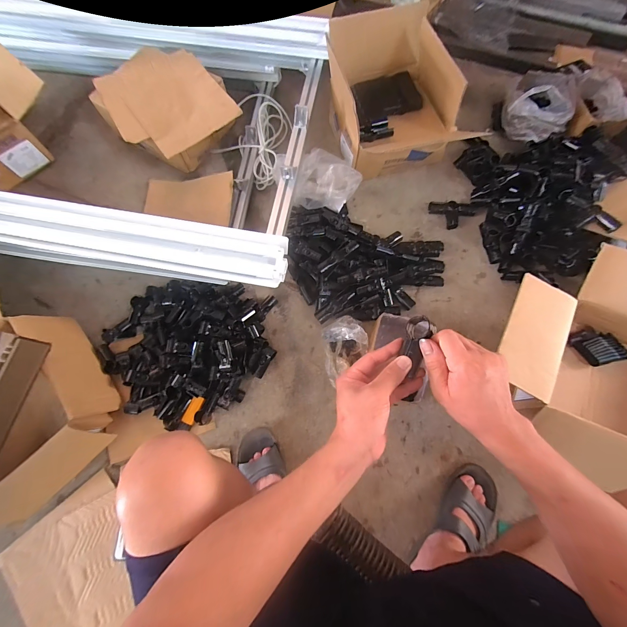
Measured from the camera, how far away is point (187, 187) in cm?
89.3

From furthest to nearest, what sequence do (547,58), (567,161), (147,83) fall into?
1. (547,58)
2. (147,83)
3. (567,161)

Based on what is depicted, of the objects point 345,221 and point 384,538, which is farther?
point 345,221

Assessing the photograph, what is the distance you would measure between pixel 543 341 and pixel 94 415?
1020 mm

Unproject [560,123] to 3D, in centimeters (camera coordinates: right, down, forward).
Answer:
(77.6, -59.7, 92.2)

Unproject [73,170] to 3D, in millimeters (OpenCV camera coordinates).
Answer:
(-829, -493, 1011)

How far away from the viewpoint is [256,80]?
1.05 meters

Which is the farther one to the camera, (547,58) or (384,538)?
(547,58)

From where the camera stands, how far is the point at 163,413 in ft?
2.35

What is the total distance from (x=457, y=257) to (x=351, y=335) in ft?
1.40

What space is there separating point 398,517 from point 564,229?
854 mm

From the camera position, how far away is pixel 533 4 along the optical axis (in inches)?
47.67

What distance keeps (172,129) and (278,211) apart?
1.485 feet

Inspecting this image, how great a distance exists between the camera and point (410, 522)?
0.67m

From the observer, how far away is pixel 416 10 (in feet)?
2.84

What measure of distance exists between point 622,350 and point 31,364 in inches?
52.91

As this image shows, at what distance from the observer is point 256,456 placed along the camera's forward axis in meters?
0.69

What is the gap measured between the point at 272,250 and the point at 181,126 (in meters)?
0.56

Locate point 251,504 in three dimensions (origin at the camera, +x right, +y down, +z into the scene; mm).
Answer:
(-64, 199, 304)

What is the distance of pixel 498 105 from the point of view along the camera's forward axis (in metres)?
1.05

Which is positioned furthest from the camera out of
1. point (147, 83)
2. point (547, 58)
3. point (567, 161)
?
point (547, 58)

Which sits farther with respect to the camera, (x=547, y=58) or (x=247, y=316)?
(x=547, y=58)

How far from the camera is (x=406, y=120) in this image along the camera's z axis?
94.1 centimetres
